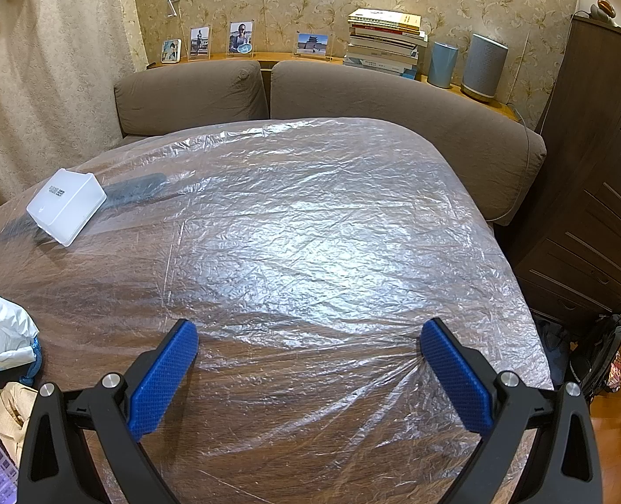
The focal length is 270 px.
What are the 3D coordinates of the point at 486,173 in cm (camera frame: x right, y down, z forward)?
(52.5, -23.3, 66.0)

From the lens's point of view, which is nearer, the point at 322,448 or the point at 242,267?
the point at 322,448

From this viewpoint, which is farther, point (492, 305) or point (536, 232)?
point (536, 232)

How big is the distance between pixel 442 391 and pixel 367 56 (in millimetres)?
935

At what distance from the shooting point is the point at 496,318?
4.22 inches

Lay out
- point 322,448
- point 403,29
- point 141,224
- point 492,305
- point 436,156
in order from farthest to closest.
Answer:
point 403,29 > point 436,156 > point 141,224 > point 492,305 > point 322,448

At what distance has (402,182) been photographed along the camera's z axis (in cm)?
16.0

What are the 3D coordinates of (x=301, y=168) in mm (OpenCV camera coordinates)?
(-6, -53, 165)

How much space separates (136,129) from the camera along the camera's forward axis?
3.491 feet

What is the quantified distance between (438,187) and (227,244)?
0.134m

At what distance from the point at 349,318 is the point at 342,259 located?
0.098 feet

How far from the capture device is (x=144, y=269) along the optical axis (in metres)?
0.123

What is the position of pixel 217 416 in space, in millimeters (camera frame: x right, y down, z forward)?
(-36, 64, 86)

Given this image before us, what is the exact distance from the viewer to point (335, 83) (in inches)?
26.71

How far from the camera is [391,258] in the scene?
128 mm

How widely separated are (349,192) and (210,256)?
8.5cm

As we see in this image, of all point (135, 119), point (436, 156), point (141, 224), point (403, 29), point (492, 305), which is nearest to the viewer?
point (492, 305)

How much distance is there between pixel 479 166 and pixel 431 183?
2.232 ft

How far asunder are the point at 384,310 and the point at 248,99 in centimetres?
95.8

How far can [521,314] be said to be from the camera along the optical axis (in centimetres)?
10.7

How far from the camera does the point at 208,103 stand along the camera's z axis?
0.857 meters

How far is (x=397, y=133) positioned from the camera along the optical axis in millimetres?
197

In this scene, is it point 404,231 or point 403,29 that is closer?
point 404,231
